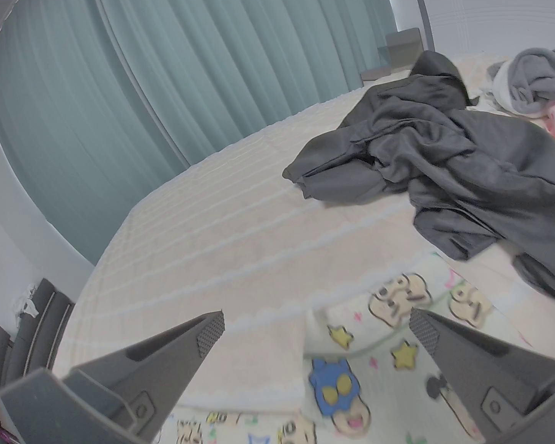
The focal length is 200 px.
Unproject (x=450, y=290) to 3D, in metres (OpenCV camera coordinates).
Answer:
(0.142, 0.061, 0.122)

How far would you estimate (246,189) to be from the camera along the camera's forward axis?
1.513ft

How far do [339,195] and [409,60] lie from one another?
1.349m

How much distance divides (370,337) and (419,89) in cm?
27.6

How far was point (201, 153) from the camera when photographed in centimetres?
125.7

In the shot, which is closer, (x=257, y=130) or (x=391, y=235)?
(x=391, y=235)

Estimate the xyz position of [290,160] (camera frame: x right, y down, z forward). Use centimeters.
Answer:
(2.9, -15.0, 47.1)

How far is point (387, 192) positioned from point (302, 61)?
118.1 cm

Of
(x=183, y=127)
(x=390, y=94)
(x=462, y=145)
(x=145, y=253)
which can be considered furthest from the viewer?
(x=183, y=127)

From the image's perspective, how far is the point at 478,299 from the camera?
10.4 centimetres

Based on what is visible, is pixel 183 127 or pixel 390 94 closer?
pixel 390 94

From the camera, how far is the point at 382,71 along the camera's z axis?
3.151ft

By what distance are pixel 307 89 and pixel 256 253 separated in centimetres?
119.8

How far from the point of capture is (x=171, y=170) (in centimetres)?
128.8

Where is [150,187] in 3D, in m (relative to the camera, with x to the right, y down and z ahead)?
(-0.935, -0.243, 1.344)

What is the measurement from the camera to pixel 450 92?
0.148 metres

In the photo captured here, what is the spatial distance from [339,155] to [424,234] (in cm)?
14.6

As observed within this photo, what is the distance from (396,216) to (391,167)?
58 millimetres

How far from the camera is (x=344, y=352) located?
133mm

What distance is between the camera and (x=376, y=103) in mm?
227

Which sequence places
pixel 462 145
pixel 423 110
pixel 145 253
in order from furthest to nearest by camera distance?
pixel 145 253 → pixel 423 110 → pixel 462 145

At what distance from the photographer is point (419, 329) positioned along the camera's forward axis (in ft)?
0.252
